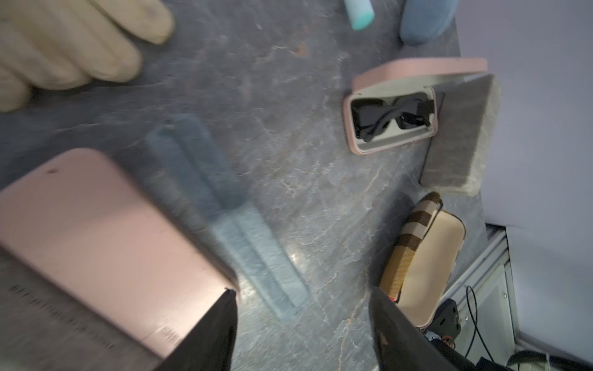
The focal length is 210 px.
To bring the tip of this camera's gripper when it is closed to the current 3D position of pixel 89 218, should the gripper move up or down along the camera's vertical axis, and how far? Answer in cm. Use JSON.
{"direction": "up", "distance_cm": 2.9}

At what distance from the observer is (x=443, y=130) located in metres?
0.315

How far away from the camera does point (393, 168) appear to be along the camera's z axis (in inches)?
11.66

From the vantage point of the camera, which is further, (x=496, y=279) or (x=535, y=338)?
(x=535, y=338)

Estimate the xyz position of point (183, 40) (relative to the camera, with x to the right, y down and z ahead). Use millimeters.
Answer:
(-99, -115, 179)

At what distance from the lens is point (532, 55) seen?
0.999 feet

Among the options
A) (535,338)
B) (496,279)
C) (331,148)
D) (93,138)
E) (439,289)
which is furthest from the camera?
(535,338)

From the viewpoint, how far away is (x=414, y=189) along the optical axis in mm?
318

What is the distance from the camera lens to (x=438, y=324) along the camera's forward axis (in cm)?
35.3

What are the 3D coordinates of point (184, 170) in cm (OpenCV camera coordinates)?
(-7.0, -0.7, 12.8)

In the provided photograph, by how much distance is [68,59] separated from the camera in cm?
14.1

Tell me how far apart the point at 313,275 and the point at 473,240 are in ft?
1.146

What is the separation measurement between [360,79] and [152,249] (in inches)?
9.26

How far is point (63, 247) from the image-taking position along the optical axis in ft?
0.427

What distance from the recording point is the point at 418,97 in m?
0.301

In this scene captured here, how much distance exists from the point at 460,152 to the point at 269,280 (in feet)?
0.959

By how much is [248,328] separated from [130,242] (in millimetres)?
141

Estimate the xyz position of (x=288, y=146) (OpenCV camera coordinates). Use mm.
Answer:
(-10, -36, 225)

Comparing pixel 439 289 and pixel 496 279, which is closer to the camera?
pixel 439 289

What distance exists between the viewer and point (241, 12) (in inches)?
7.80

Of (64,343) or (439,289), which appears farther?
(439,289)

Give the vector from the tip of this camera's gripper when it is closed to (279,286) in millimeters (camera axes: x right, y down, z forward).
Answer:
(-15, 23, 64)

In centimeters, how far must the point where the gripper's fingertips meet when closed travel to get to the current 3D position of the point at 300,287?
7.6

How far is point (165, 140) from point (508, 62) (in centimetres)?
48.2

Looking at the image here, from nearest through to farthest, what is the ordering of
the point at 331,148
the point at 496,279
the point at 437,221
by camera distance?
the point at 331,148 → the point at 437,221 → the point at 496,279

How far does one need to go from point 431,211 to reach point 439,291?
4.31 inches

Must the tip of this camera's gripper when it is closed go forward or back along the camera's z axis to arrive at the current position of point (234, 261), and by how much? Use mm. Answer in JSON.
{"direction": "forward", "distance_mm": 49}
